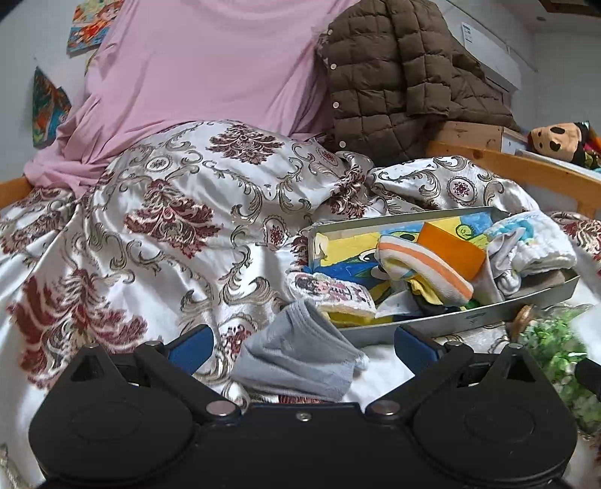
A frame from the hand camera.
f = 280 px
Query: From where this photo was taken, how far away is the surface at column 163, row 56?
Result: The depth is 68.5 centimetres.
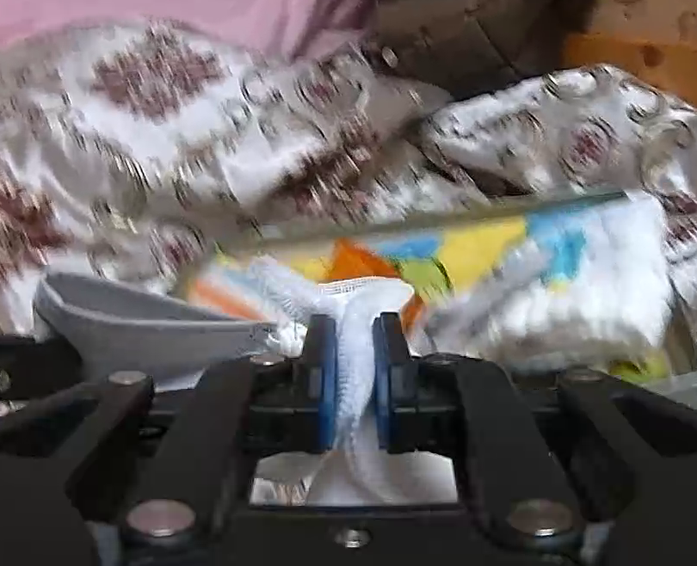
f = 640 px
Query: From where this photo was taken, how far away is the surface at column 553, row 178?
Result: The depth is 61.9 centimetres.
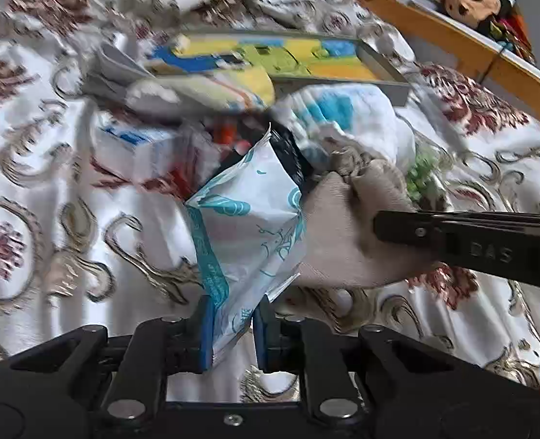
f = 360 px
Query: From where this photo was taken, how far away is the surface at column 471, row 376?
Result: The depth is 6.5 centimetres.
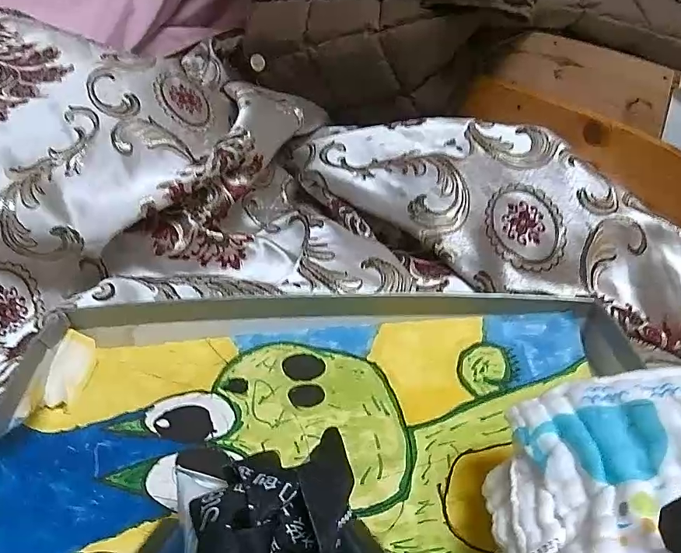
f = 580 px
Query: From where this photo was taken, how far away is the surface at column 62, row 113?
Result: The depth is 45.5 centimetres.
